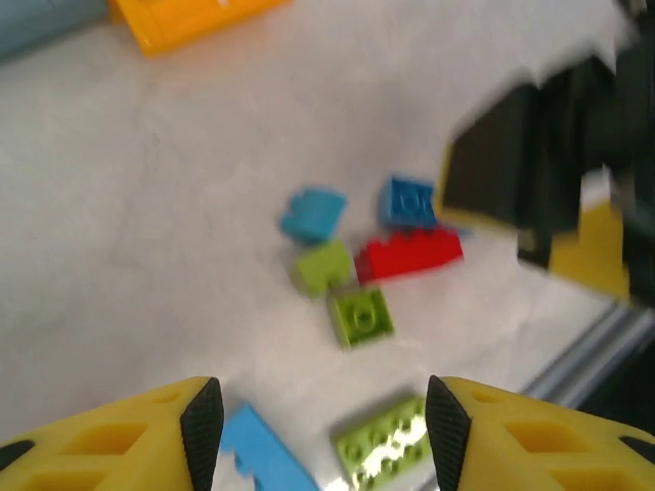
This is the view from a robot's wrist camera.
Input: Shifting my gaze from the red lego at (422, 250) to the blue lego at (310, 220) in this shot, do my eyes move right or left?
Output: left
Input: If the red lego at (422, 250) and the blue lego at (310, 220) are sorted by x with reverse=False, which ends up last, the red lego at (422, 250) or the blue lego at (310, 220)?
Output: the red lego
